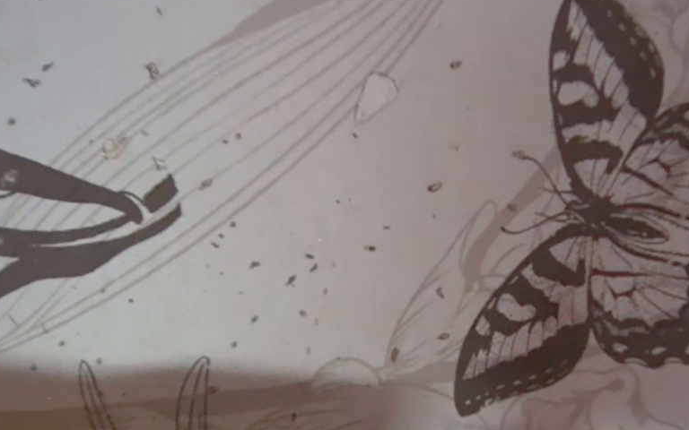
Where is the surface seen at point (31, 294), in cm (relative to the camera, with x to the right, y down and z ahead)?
(-7.3, 1.9, 16.5)

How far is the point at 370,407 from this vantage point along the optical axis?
0.14 m

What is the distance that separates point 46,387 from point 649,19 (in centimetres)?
16.1

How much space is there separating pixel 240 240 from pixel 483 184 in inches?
2.25

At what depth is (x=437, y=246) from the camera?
0.434ft

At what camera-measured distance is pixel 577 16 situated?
0.406 feet

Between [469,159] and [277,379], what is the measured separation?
64mm

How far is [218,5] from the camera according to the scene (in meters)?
0.15

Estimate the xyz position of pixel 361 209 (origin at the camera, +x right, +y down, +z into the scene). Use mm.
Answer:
(5, -1, 138)

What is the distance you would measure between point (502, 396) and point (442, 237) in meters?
0.04

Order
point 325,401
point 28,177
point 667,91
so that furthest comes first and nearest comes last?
point 28,177 → point 325,401 → point 667,91

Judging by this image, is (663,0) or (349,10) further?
(349,10)

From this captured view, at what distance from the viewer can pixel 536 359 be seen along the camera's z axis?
124mm

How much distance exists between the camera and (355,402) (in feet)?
0.45

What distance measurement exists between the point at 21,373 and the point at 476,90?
12.7 centimetres

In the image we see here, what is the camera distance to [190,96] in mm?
153

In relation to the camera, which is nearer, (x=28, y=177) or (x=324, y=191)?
(x=324, y=191)

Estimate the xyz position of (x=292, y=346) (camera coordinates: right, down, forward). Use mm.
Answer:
(-11, 28, 143)

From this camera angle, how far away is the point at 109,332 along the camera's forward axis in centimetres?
15.8

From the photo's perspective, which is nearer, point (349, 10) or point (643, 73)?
point (643, 73)

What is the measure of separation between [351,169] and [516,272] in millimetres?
43

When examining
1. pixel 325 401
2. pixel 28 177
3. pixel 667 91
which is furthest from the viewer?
pixel 28 177

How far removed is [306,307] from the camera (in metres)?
0.14
